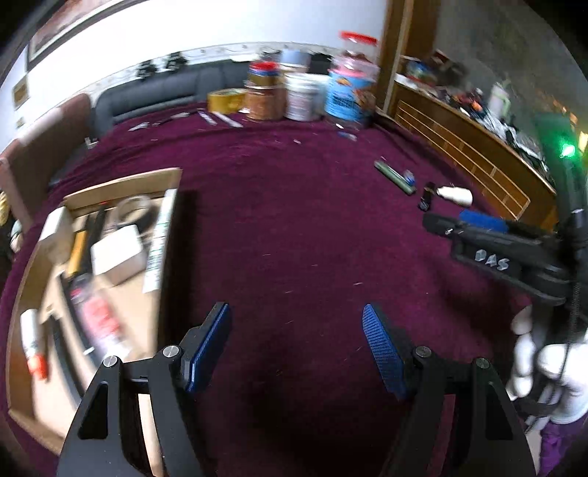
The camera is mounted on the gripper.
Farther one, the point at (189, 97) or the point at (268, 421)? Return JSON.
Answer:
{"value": "point at (189, 97)"}
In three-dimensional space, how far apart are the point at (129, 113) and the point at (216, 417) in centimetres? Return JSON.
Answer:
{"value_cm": 159.4}
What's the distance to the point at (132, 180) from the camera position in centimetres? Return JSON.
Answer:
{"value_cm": 21.5}
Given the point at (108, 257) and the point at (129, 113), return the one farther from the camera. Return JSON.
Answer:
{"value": "point at (129, 113)"}
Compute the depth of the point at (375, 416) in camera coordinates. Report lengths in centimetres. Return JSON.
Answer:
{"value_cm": 12.1}
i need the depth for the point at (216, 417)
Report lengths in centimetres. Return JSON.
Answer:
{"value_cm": 11.3}
